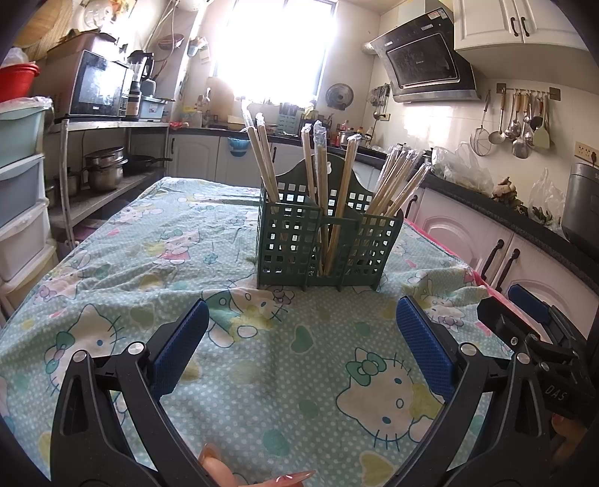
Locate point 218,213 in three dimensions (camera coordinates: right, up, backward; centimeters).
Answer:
(-16.8, 5.3, -46.2)

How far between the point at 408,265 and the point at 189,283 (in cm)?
37.4

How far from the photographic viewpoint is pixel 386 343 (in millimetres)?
214

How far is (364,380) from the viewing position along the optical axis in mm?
171

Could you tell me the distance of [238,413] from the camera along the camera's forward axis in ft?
0.407

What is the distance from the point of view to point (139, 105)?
0.888m

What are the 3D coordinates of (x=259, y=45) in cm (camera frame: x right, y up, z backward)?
(-42.1, 203.7, -177.6)

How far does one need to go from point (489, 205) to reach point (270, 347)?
605 mm

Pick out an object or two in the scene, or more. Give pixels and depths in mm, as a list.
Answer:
- dark green slotted utensil holder [325, 239]: 270 mm
- microwave shelf [140, 125]: 963 mm
- mint cartoon-cat tablecloth [239, 337]: 194 mm

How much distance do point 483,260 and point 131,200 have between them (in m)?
1.715

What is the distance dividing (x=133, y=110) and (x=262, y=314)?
1.318m

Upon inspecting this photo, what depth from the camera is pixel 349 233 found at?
0.883 ft

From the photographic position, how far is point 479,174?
599 millimetres

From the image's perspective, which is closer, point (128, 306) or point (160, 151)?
point (128, 306)

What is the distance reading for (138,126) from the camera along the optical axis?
0.940 meters

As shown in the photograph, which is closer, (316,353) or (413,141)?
(316,353)

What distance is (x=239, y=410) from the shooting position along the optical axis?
0.416 feet

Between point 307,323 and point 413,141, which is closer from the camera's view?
point 307,323
